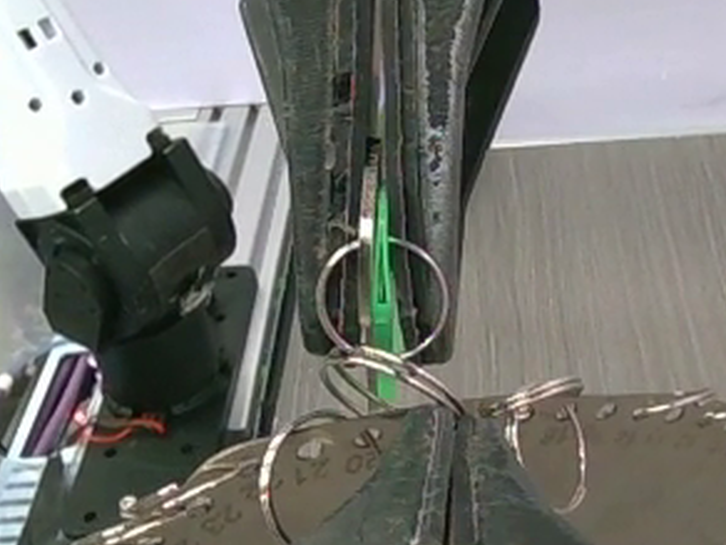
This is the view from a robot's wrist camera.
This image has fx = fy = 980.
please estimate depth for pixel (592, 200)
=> about 64 centimetres
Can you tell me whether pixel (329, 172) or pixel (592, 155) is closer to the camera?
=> pixel (329, 172)
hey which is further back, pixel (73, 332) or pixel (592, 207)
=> pixel (592, 207)
